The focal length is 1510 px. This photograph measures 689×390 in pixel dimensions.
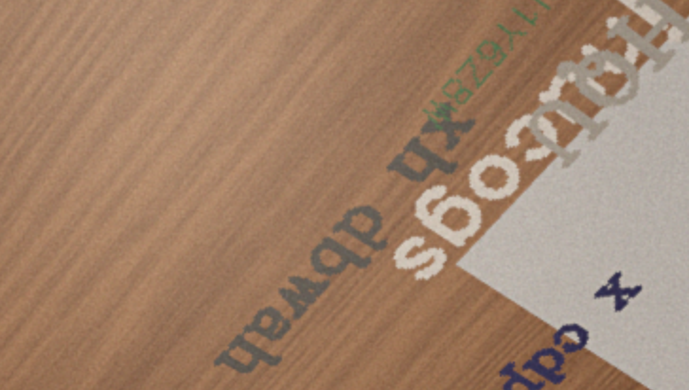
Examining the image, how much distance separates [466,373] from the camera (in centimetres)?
25.6

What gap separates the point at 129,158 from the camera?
22.9 centimetres

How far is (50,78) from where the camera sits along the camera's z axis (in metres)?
0.221

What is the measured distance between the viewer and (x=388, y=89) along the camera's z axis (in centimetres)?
22.7
